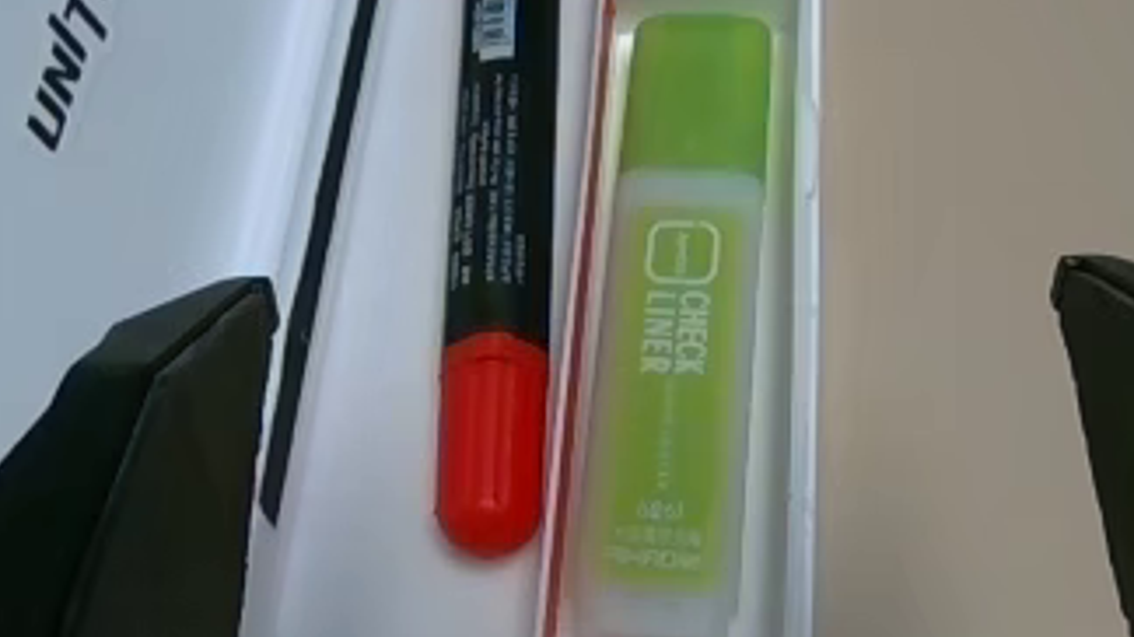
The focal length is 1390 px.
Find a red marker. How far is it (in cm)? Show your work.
Location: (509, 36)
Endpoints: (454, 229), (552, 233)
Size in pixels = sqrt((552 - 454)^2 + (233 - 229)^2) = 98 px
Actual size: about 1.6 cm
Distance = focal length * actual size / size in pixels = 1390 * 1.6 / 98 = 22.7 cm
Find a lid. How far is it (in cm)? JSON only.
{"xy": [43, 71], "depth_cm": 19.6}
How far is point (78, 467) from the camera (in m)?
0.09
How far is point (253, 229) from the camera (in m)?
0.23
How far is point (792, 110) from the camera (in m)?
0.24
